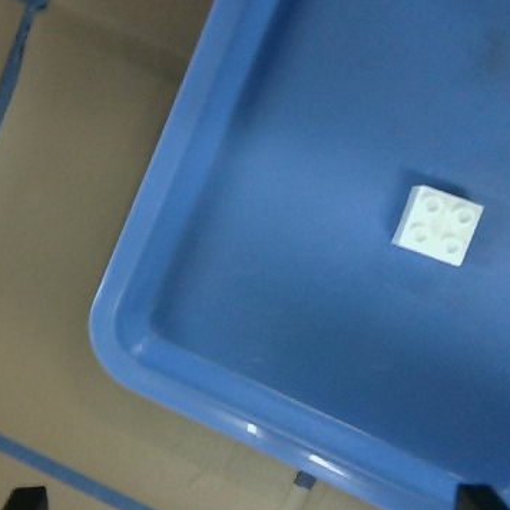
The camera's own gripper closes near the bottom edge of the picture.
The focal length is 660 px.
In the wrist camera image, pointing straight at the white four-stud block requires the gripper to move up.
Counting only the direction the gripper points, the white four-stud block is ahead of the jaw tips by 19 cm.
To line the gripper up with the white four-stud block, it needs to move 11 cm right.
